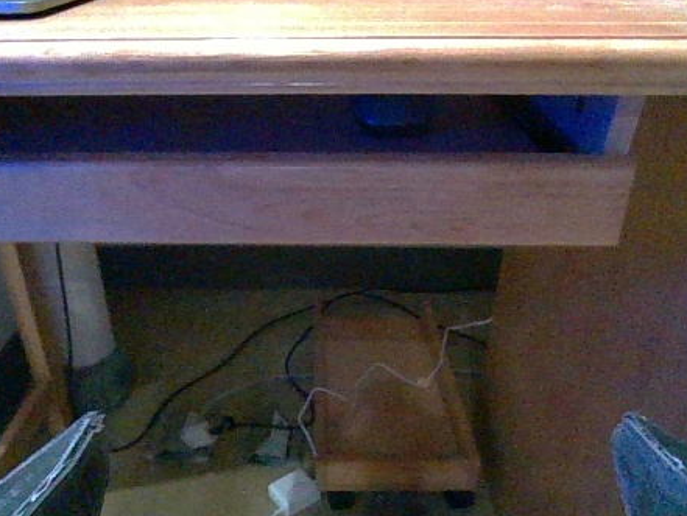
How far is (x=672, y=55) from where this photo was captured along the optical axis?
0.988ft

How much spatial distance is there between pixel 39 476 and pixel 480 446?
3.378 feet

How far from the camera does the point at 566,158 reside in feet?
1.092

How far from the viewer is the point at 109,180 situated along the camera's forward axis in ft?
1.094

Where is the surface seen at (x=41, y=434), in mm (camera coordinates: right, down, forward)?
(-556, 323, 1087)

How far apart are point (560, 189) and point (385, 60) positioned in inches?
4.51

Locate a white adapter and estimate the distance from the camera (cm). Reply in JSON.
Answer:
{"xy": [292, 493], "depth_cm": 96.8}

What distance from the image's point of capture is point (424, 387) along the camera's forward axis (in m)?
1.131

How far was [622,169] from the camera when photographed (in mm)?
330

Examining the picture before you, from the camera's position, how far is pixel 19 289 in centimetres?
100.6

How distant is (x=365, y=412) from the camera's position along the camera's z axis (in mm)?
1067

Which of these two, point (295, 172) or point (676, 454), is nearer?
point (676, 454)

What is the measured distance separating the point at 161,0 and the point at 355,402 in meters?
0.795

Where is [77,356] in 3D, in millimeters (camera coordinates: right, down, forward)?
(-496, 183, 1116)

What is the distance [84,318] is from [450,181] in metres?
0.932

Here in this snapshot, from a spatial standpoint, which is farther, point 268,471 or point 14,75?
point 268,471

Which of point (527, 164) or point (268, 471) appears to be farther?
point (268, 471)

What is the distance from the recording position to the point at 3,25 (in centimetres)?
35.6

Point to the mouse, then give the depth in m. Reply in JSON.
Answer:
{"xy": [391, 113], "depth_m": 0.341}
